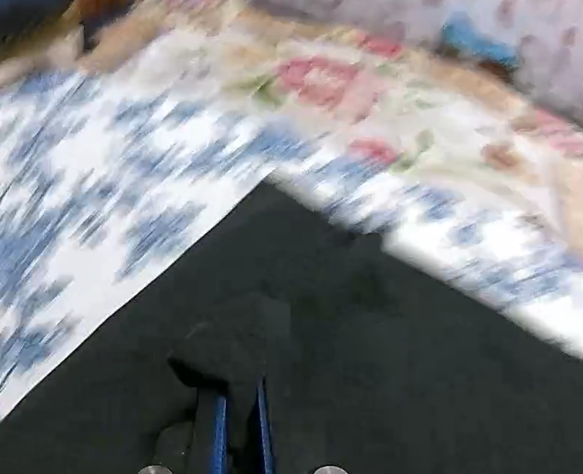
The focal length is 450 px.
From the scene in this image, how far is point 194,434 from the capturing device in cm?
8.1

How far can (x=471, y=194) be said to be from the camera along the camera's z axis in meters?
0.765

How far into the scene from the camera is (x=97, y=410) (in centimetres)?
14.3

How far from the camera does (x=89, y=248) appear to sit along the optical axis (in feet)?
0.681

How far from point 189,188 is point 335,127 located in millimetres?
635

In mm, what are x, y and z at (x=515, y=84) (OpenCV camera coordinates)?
(929, -632, 1644)

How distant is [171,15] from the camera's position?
111.0cm

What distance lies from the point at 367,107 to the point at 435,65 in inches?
15.59

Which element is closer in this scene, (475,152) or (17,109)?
(17,109)

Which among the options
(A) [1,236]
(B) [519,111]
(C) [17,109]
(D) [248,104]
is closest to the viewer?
(A) [1,236]

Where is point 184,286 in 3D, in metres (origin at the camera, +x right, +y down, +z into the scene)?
(-0.045, 0.021, 0.189)

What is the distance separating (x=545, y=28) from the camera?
4.826 feet

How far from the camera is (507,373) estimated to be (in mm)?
168

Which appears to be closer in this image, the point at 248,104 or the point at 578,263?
the point at 578,263

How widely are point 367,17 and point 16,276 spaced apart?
191.4 centimetres

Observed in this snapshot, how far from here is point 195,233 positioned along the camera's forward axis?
0.735 feet

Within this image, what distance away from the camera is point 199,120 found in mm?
302

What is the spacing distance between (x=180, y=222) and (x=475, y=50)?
1.678m

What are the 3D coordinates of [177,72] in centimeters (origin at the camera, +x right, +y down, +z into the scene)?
(-23.3, -35.2, 90.2)

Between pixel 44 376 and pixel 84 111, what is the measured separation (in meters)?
0.212

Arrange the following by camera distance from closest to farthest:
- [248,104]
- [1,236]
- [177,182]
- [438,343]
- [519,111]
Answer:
[438,343] → [1,236] → [177,182] → [248,104] → [519,111]

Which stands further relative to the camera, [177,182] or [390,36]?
[390,36]

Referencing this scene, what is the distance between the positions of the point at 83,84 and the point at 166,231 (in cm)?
19.2
